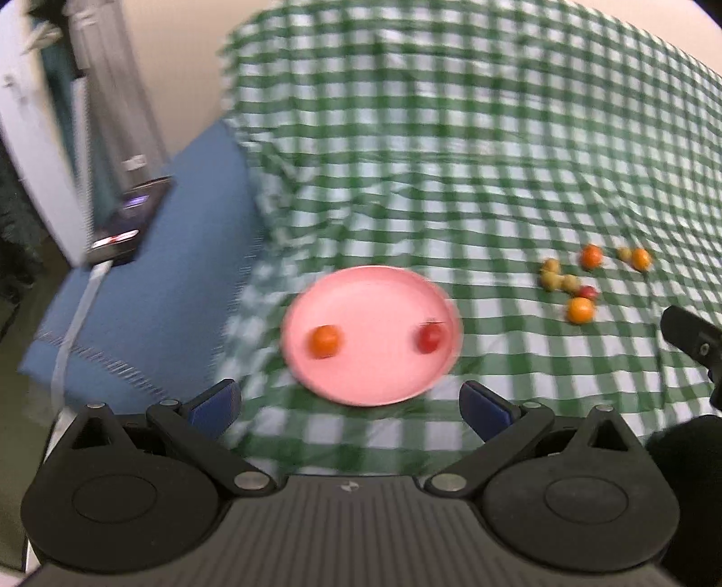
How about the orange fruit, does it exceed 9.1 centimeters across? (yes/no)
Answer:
No.
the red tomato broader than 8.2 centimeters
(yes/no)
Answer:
No.
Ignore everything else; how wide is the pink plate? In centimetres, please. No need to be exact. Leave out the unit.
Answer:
20
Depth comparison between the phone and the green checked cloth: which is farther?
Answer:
green checked cloth
